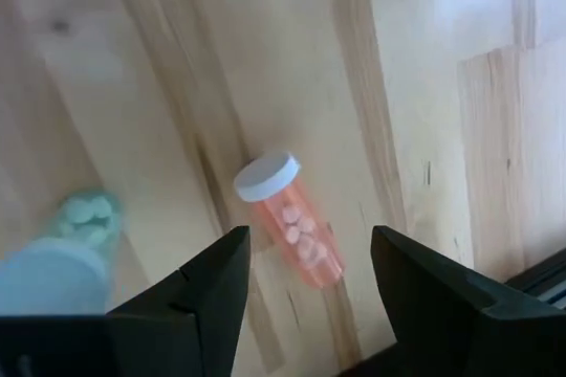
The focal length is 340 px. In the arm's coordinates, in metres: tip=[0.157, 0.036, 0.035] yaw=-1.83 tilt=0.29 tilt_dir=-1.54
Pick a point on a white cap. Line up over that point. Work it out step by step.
White cap: at (266, 176)
Spot straight below the gripper: (277, 195)
Gap right in the picture ~ -0.005 m
Gap up in the picture ~ 0.008 m
Picture right, in the arm's axes = (cos(yaw), sin(yaw)) = (cos(-1.83), sin(-1.83)) = (-0.256, -0.967)
Picture up, in the arm's axes = (-sin(yaw), cos(yaw)) = (0.967, -0.256)
Move = gap right * picture right + gap up * picture up = -0.005 * (-0.256, -0.967) + 0.008 * (0.967, -0.256) = (0.009, 0.003) m
New position = tip + move = (0.157, 0.036) + (0.009, 0.003) = (0.166, 0.039) m
Distance to move = sqrt(0.009**2 + 0.003**2) = 0.009 m
Lined up already (within 0.02 m)? 0.009 < 0.02, so yes
